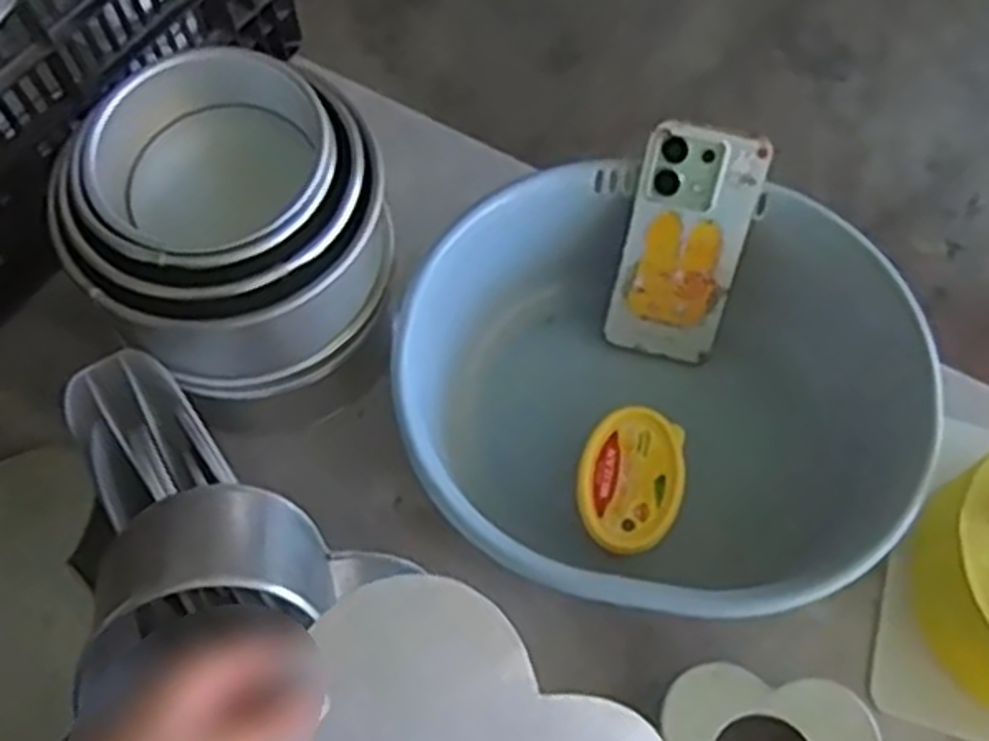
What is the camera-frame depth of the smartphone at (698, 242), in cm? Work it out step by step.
Edges: (712, 128), (665, 357)
Physical size parallel to the image plane ≈ 15.7 cm
Size in the image = sqrt((712 - 665)^2 + (357 - 128)^2) = 234 px
Focal length ≈ 990 px
Depth = focal length * physical size / size in the image = 990 * 15.7 / 234 = 66.4 cm
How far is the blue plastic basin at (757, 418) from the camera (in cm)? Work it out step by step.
Edges: (394, 388), (943, 388)
Physical size parallel to the image plane ≈ 35.8 cm
Size in the image = 943 - 394 = 549 px
Depth = focal length * physical size / size in the image = 990 * 35.8 / 549 = 64.6 cm
